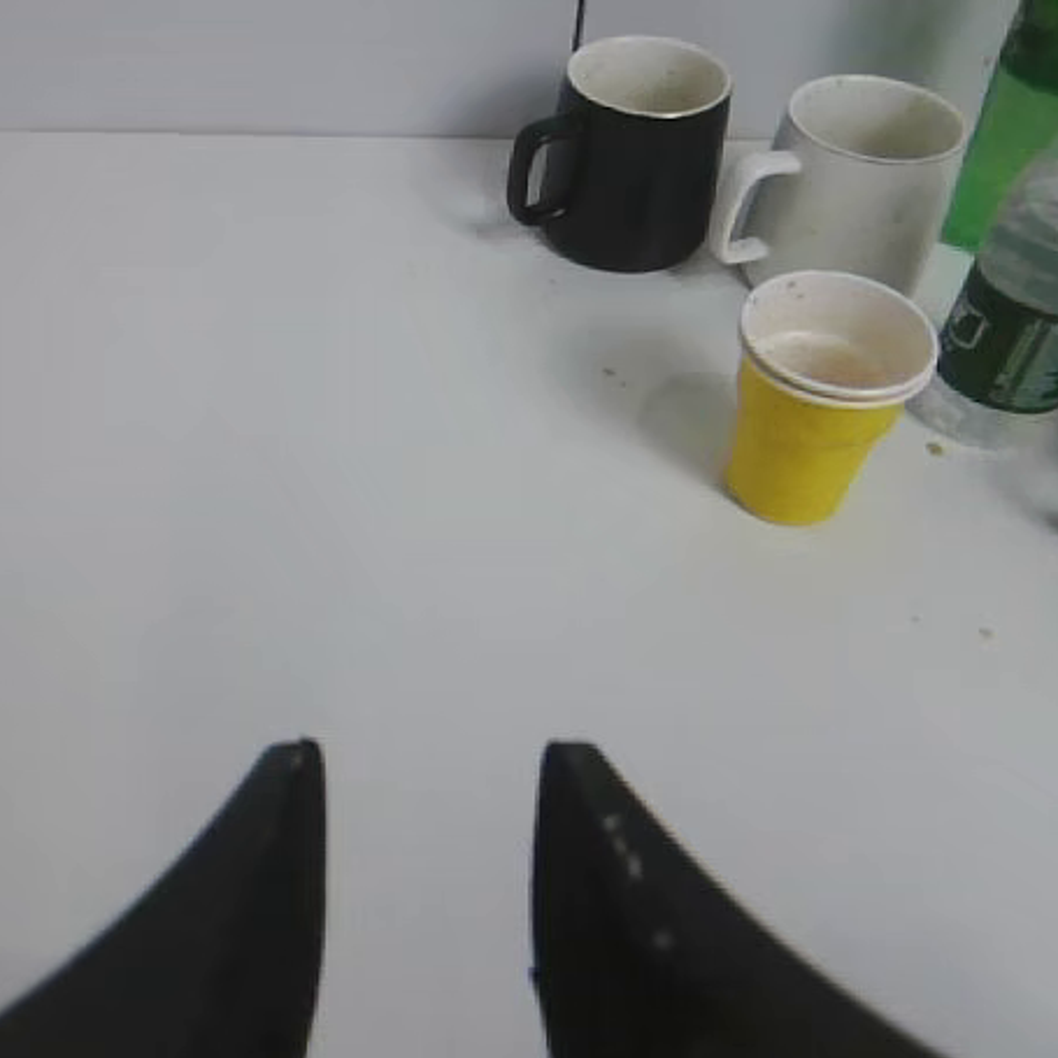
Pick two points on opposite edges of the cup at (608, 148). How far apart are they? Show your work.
Physical span ≈ 9.8 cm
Opposite edges: (519, 134), (716, 167)
Span in pixels = √((716 - 519)² + (167 - 134)²) = 200 px
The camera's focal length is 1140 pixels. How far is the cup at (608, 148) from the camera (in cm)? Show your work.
Depth = focal length × physical span / span in pixels = 1140 × 9.8 / 200 = 55.9 cm
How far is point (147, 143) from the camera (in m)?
0.666
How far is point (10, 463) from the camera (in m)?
0.487
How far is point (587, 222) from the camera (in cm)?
57.9
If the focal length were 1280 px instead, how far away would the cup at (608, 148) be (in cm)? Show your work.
Depth = focal length × physical span / span in pixels = 1280 × 9.8 / 200 = 62.7 cm
